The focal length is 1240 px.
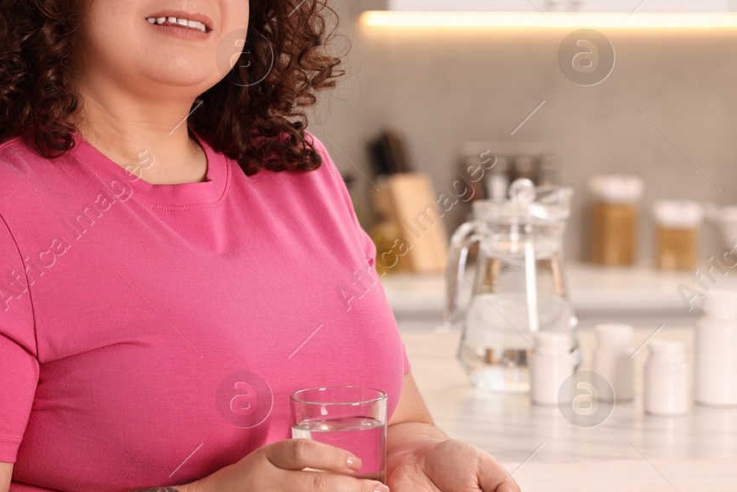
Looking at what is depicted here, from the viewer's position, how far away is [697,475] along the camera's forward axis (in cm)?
124

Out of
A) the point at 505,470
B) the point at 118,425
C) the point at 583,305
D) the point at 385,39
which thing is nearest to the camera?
the point at 118,425

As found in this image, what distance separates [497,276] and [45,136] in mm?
672

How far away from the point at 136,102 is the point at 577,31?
2436 millimetres

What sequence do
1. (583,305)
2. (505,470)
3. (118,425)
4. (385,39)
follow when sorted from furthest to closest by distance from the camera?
1. (385,39)
2. (583,305)
3. (505,470)
4. (118,425)

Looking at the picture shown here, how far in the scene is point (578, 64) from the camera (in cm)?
339

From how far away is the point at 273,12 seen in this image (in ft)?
4.10

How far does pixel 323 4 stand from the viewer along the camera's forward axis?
130 centimetres

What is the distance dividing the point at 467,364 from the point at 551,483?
34 centimetres

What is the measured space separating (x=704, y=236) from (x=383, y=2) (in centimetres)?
115

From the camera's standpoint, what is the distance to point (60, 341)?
94 centimetres

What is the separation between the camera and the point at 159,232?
1.02 meters

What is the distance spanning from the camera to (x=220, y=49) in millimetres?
1070

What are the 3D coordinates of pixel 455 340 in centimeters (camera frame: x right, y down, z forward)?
(14, 15, 197)

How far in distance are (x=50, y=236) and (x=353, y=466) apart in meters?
0.29

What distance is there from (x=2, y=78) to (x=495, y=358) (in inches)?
28.8

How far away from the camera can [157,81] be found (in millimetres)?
1052

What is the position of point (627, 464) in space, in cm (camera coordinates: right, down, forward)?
(26, 22, 124)

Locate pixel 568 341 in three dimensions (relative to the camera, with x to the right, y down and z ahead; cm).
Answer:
(24, 11, 147)

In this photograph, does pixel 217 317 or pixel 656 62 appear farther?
pixel 656 62

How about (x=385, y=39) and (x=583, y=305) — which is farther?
(x=385, y=39)

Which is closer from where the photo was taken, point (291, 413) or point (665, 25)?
point (291, 413)

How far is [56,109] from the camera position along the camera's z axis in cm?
103
